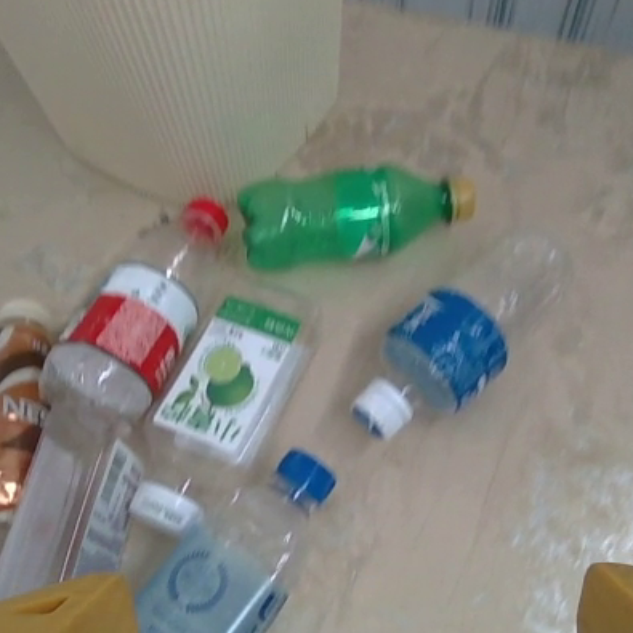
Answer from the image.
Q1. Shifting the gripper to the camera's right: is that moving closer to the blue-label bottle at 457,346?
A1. yes

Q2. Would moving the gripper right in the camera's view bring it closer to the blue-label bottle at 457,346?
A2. yes

